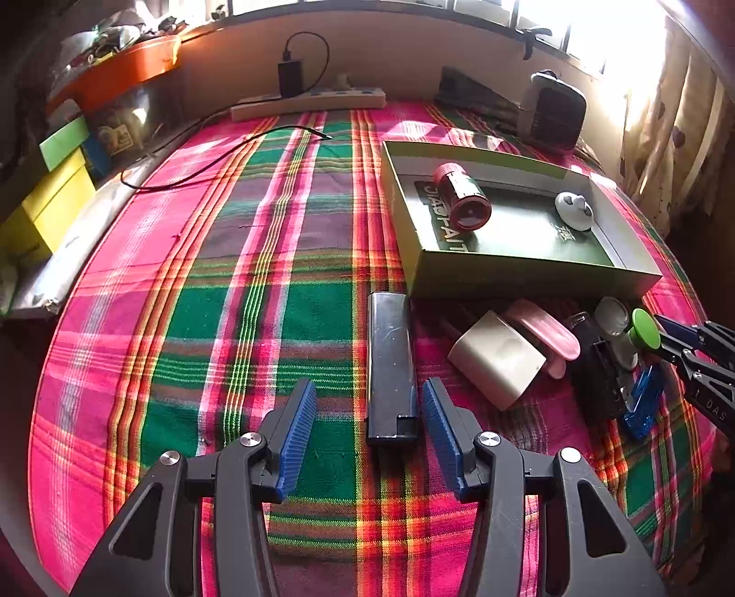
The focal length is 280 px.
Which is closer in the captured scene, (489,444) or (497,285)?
(489,444)

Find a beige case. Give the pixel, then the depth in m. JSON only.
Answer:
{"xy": [498, 365], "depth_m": 0.116}

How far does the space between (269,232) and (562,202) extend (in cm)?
26.3

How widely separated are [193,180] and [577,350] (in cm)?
35.7

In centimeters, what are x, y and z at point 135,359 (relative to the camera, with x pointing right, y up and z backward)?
(-14.1, -2.9, -12.8)

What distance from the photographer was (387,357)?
12.9 centimetres

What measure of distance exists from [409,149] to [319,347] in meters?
0.186

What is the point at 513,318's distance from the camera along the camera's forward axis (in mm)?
133

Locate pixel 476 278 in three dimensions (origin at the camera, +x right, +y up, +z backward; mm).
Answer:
(57, 18, -140)

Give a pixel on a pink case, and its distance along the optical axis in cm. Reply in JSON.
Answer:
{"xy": [543, 332], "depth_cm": 12.4}

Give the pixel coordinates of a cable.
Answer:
(220, 158)

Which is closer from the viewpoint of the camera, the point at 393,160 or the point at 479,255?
the point at 479,255

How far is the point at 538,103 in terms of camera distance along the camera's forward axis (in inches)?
11.03

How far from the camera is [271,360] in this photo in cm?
13.5

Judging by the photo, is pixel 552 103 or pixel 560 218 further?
pixel 552 103

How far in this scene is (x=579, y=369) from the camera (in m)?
0.124

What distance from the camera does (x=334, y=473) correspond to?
0.107 metres

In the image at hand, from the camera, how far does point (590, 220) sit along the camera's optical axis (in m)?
0.203

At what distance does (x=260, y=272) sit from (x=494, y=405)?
15.2 centimetres

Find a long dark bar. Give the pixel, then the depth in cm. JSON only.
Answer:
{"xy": [390, 362], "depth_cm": 12.7}

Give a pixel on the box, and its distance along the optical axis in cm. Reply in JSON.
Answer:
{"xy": [519, 275], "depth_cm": 14.0}

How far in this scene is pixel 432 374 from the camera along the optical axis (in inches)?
5.27
